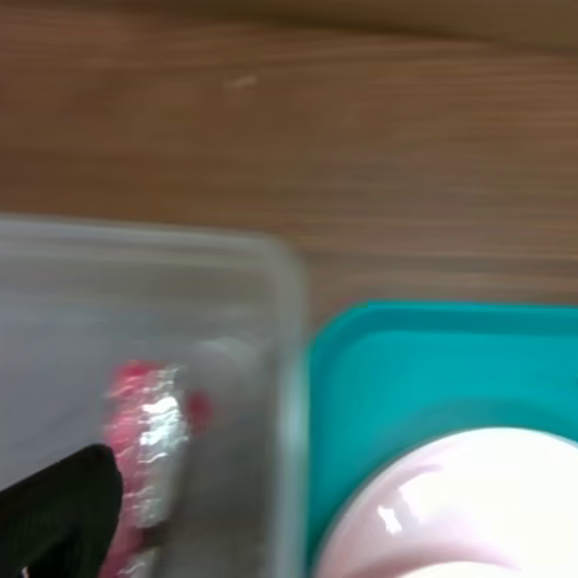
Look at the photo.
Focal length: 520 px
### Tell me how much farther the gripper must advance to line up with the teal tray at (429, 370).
16.4 cm

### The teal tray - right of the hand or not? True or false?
True

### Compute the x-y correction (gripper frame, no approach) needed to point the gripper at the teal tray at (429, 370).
3.3 cm right / 9.1 cm down

